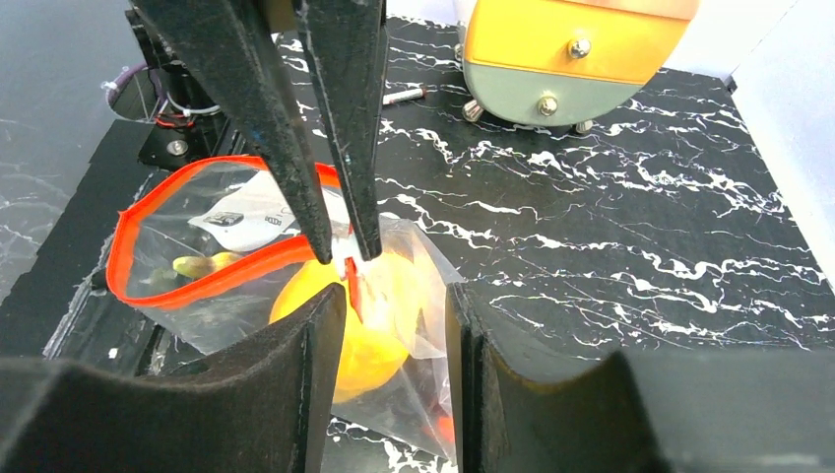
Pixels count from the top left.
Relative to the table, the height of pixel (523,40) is 13cm.
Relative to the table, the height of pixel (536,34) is 14cm.
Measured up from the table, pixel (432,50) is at 0cm.
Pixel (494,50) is 11cm above the table.
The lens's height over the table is 37cm.
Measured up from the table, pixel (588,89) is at 8cm.
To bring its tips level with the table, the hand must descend 23cm.
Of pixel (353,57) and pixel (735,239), pixel (353,57) is higher.
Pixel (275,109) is 29cm above the table.
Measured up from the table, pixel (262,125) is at 29cm.
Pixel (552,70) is 10cm above the table.
